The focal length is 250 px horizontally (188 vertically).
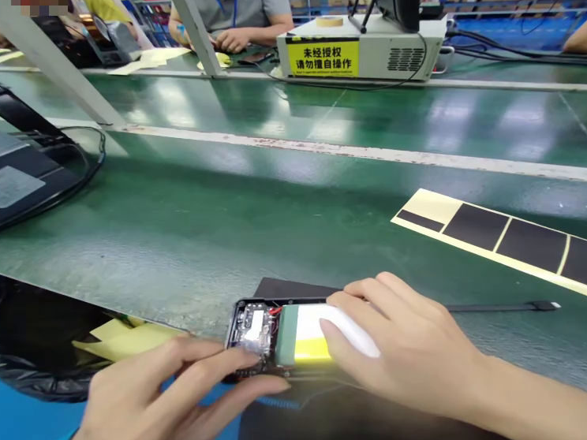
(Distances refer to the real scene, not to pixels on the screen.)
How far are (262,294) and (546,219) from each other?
0.38 m

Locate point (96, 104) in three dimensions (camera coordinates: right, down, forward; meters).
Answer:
(-0.428, -0.336, 0.580)

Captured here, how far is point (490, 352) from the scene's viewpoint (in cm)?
20.7

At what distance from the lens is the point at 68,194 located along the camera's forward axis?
1.549 feet

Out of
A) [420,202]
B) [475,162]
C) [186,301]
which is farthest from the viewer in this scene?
[475,162]

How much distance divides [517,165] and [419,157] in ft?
0.51

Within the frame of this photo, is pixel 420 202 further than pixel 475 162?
No

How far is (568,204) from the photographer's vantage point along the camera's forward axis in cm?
31.0

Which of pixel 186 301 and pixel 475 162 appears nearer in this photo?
pixel 186 301

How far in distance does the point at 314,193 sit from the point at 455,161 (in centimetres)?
25.6

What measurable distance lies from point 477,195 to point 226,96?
3.217 ft

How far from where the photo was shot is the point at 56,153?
0.51 meters

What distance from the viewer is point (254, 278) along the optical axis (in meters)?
0.29

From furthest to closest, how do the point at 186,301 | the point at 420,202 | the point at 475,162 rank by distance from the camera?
the point at 475,162
the point at 420,202
the point at 186,301

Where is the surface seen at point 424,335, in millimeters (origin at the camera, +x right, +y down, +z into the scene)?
(81, 94, 145)

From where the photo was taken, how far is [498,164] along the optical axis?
0.38 m

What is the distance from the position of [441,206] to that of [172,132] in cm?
60.3

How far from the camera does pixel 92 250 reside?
368 millimetres

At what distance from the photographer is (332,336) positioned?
0.585ft

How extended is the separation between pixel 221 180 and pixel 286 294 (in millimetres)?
282

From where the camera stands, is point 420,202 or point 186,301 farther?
point 420,202

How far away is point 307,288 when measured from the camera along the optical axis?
0.28 m

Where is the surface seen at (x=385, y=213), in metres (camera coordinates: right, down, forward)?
(0.129, -0.012, 0.334)
